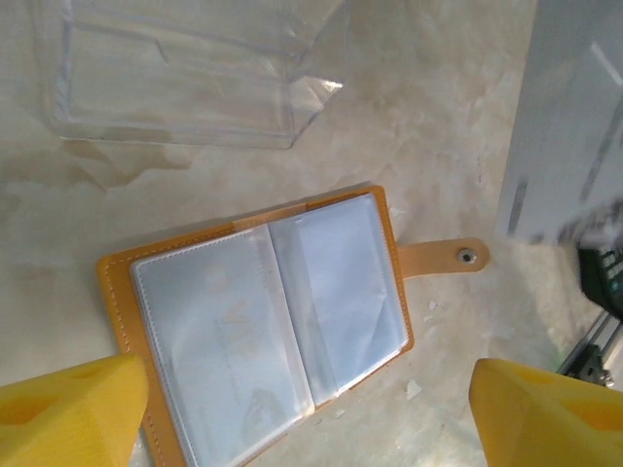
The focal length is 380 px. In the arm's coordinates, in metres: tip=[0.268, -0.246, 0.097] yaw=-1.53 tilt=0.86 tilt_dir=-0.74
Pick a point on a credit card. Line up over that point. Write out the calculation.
Credit card: at (560, 107)
Where the gripper would land: (188, 339)
Error right in the image: about 0.046 m
Error up in the image: about 0.067 m
Image right, in the arm's axes = (cos(yaw), sin(yaw)) = (cos(-1.53), sin(-1.53)) = (0.041, -0.999)
Image up, in the arm's axes = (-sin(yaw), cos(yaw)) = (0.999, 0.041)
Move = error right * image right + error up * image up = 0.046 * (0.041, -0.999) + 0.067 * (0.999, 0.041) = (0.069, -0.043) m
New position = tip + move = (0.268, -0.246) + (0.069, -0.043) = (0.337, -0.289) m
Distance to move = sqrt(0.069^2 + (-0.043)^2) = 0.081 m
Lined up to begin with (within 0.02 m)? 0.081 >= 0.02, so no
